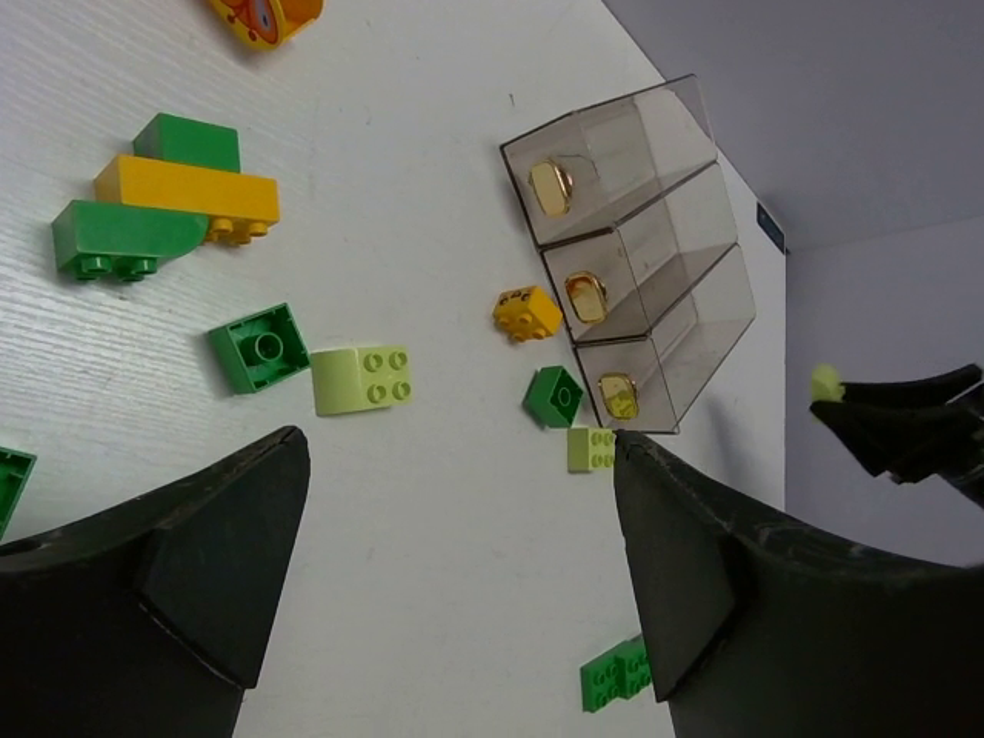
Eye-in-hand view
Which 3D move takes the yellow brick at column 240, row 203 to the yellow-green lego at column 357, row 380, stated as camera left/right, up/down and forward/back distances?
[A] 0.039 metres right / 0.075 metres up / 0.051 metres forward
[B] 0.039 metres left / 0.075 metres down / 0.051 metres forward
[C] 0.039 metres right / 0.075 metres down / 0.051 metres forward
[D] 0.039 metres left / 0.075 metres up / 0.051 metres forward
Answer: C
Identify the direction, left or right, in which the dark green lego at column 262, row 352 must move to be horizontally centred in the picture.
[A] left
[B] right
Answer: B
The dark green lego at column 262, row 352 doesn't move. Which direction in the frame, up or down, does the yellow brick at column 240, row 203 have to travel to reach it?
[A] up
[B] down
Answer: B
